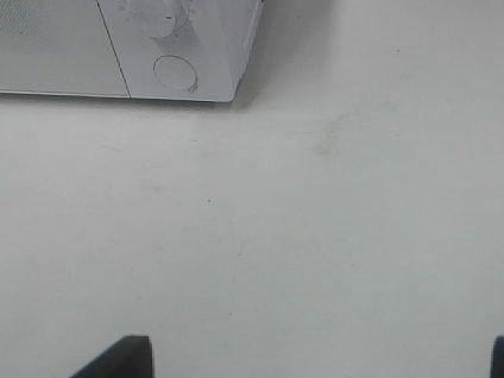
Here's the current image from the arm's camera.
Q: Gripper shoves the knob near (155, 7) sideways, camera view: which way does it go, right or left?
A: Left.
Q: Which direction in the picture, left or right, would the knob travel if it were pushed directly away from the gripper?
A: Left.
